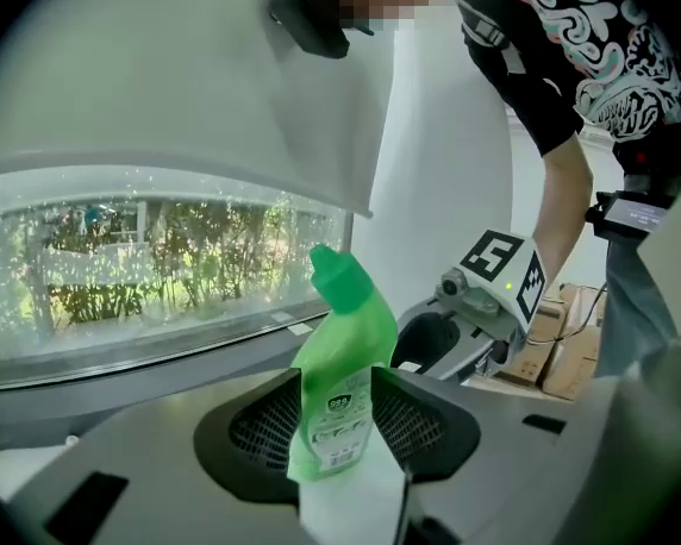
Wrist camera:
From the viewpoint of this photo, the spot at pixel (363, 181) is 14 inches away.
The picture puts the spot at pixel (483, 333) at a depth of 5 inches.
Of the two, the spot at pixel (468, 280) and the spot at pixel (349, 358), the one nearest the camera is the spot at pixel (349, 358).
